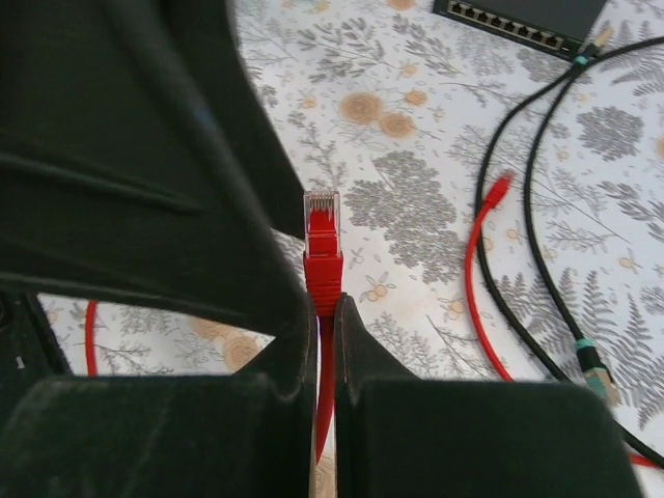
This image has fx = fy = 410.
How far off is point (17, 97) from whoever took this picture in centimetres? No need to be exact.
7 cm.

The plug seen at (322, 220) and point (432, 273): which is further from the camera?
Point (432, 273).

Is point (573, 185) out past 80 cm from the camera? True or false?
False.

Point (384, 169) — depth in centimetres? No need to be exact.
37 cm.

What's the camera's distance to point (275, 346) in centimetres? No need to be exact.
10 cm.

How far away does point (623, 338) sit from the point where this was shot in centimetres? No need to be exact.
30 cm.

